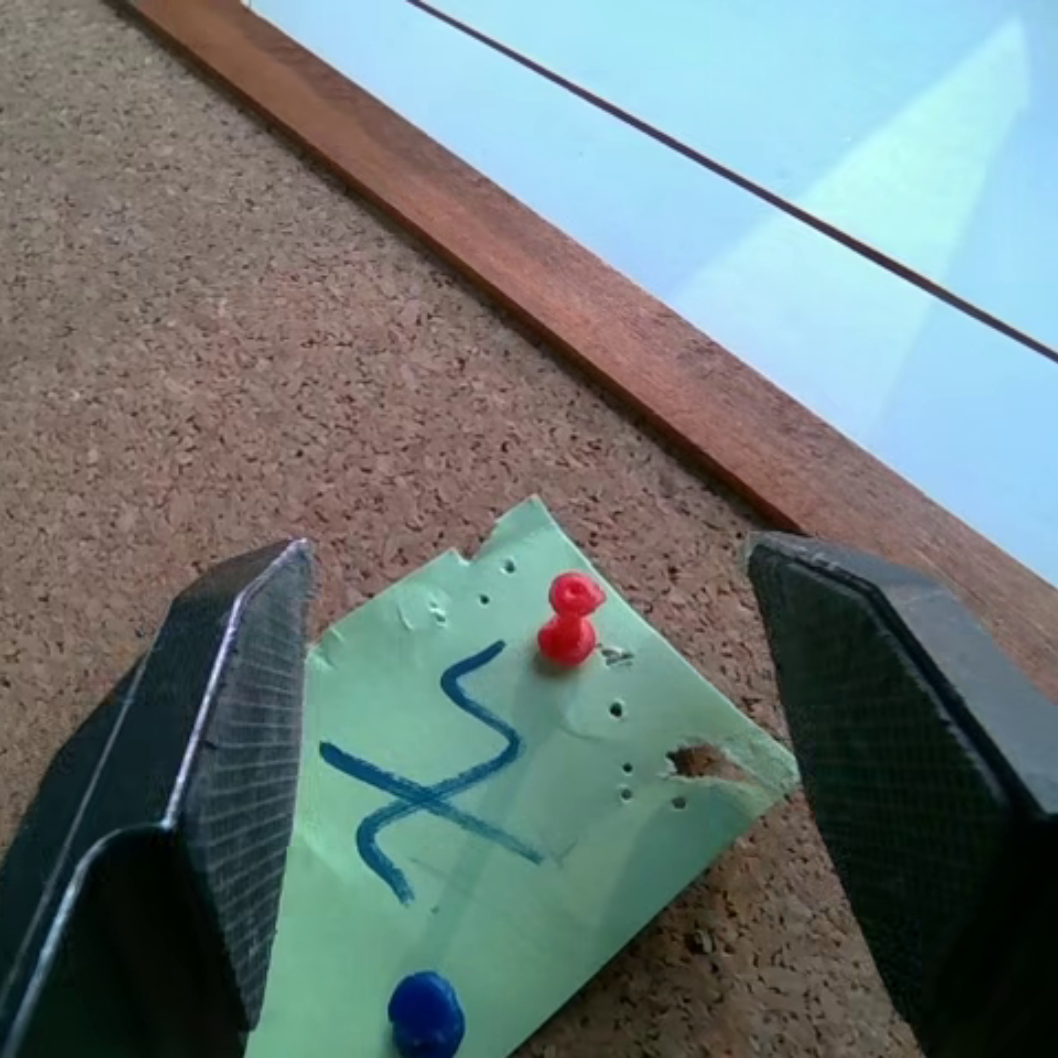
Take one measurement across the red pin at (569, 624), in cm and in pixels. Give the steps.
True span ≈ 1.3 cm
Edges: (562, 671), (579, 571)
Span in pixels = √((579 - 562)² + (671 - 571)²) = 101 px
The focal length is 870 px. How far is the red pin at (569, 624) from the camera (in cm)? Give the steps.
Distance from the camera = focal length × true span / span in pixels = 870 × 1.3 / 101 = 11.2 cm
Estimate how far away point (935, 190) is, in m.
0.17
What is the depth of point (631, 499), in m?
0.12
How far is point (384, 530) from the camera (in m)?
0.12
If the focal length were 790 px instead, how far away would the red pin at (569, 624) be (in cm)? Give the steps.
Distance from the camera = focal length × true span / span in pixels = 790 × 1.3 / 101 = 10.2 cm
